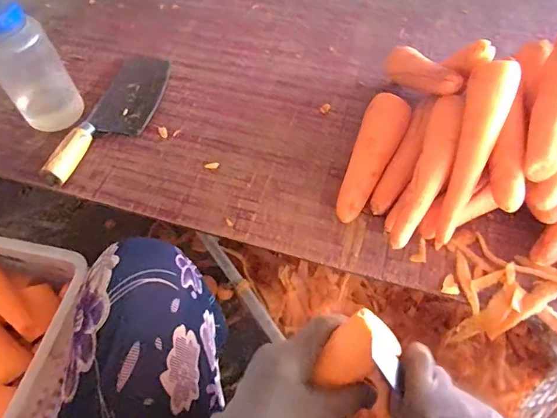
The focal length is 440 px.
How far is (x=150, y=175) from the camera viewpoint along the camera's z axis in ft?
1.95

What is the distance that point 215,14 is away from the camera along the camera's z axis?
78.1 centimetres

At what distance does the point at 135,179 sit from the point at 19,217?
20.71 inches

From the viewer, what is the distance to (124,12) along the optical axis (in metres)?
0.81

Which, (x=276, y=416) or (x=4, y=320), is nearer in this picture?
(x=276, y=416)

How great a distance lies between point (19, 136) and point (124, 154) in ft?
0.51

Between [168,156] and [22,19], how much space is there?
9.05 inches

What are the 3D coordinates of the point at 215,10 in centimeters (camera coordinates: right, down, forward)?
(-11.1, -35.4, 78.7)

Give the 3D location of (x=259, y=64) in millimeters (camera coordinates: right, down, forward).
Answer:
(-30, -232, 704)

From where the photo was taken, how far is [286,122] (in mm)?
629

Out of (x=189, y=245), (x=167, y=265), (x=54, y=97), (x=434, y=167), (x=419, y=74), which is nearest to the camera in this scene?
(x=167, y=265)

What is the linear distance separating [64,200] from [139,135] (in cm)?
48.3

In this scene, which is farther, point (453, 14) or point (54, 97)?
point (453, 14)

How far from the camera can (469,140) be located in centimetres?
46.8

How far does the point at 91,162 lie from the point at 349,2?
0.52 meters

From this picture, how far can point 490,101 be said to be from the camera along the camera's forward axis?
0.46 m

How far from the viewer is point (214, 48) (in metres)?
0.73

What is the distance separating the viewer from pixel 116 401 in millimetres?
381

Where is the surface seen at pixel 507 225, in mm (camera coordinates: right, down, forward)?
(279, 20, 519)

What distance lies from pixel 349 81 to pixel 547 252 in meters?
0.36

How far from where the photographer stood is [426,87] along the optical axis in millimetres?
534

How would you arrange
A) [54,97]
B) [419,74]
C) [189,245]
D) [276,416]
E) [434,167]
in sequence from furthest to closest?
[189,245]
[54,97]
[419,74]
[434,167]
[276,416]

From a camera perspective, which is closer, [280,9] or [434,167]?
[434,167]
